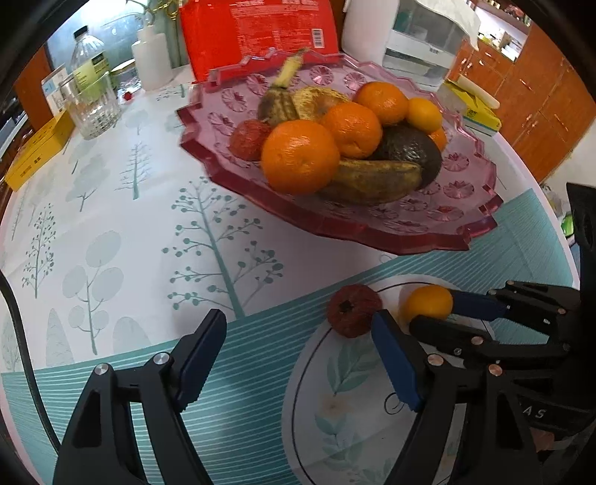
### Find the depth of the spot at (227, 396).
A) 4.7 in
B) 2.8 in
A

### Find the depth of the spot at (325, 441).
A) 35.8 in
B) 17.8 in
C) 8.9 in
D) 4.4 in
D

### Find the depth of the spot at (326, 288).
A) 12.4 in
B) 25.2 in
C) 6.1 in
C

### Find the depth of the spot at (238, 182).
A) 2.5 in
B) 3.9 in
B

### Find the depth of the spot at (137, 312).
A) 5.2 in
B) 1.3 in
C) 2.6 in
A

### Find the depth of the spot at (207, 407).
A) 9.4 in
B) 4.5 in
B

